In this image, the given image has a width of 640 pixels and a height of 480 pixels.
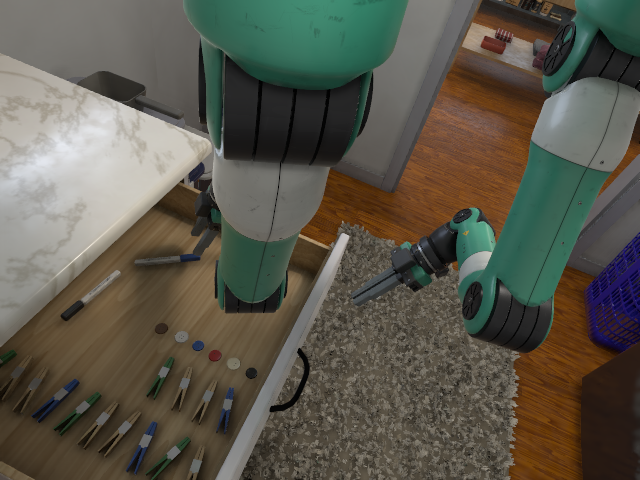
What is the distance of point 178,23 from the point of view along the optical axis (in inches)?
64.05

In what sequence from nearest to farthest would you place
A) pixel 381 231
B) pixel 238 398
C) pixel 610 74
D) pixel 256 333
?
1. pixel 610 74
2. pixel 238 398
3. pixel 256 333
4. pixel 381 231

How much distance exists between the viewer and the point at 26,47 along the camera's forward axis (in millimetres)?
1086

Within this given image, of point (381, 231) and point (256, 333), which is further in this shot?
point (381, 231)

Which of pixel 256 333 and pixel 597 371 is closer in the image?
pixel 256 333

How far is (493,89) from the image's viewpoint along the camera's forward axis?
11.821 feet

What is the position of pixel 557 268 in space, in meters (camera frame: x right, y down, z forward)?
(0.267, 0.032, 0.458)

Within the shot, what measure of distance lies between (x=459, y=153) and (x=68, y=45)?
2315mm

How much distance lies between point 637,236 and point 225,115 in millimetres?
2379

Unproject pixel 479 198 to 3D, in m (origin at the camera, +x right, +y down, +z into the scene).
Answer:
(0.971, -0.253, 2.482)

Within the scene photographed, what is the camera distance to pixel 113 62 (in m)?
1.391

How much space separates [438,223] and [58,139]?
6.149ft

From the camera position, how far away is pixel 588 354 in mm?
1853

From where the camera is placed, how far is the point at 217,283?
1.642 ft

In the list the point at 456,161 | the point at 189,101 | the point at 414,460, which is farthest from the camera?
the point at 456,161

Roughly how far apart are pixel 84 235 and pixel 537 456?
1651mm

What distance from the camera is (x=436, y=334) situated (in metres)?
1.755

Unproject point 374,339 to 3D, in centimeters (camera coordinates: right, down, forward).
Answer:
(22.4, 41.0, 167.8)

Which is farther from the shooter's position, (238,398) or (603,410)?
(603,410)

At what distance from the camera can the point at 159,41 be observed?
1565mm

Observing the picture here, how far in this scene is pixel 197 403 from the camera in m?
0.691

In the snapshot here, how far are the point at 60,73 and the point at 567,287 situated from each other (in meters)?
2.366

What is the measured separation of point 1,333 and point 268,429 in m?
1.011
